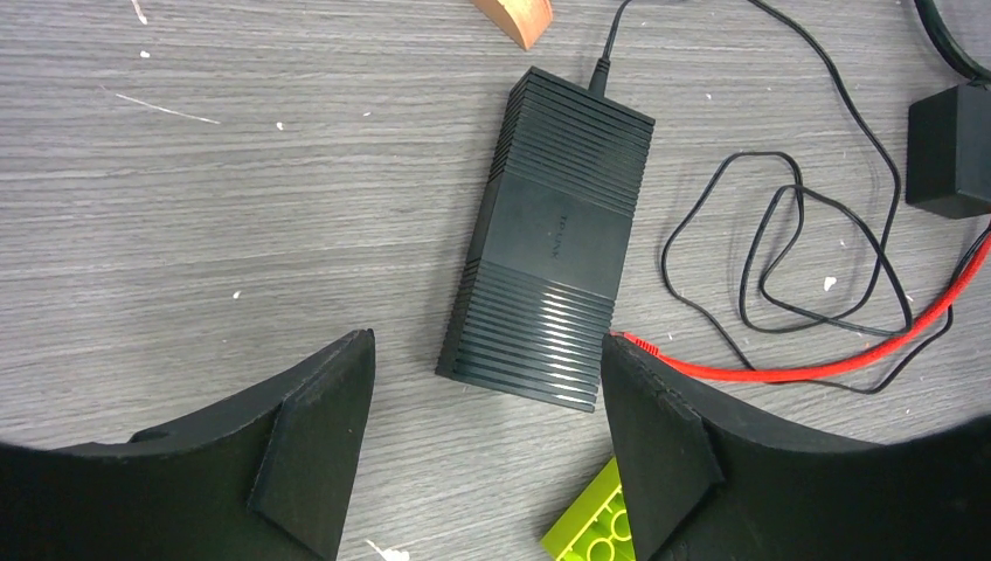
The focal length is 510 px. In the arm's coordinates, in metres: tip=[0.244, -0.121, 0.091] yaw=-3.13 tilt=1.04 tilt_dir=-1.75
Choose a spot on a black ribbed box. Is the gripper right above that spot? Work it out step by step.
Black ribbed box: pixel (534, 300)
Going straight down, the gripper lands at: (440, 347)
Gap right in the picture ≈ 0.037 m
Gap up in the picture ≈ 0.020 m
Picture right, in the arm's axes = (cos(yaw), sin(yaw)) = (cos(-3.13), sin(-3.13)) = (-1.000, -0.012)
Picture up, in the arm's axes = (-sin(yaw), cos(yaw)) = (0.012, -1.000)
Move = gap right × picture right + gap up × picture up = 0.037 × (-1.000, -0.012) + 0.020 × (0.012, -1.000) = (-0.037, -0.020) m
New position = tip + move = (0.244, -0.121) + (-0.037, -0.020) = (0.207, -0.141) m
Distance to move = √((-0.037)² + (-0.020)²) = 0.042 m
Lined up (within 0.02 m)? 0.042 ≥ 0.02, so no
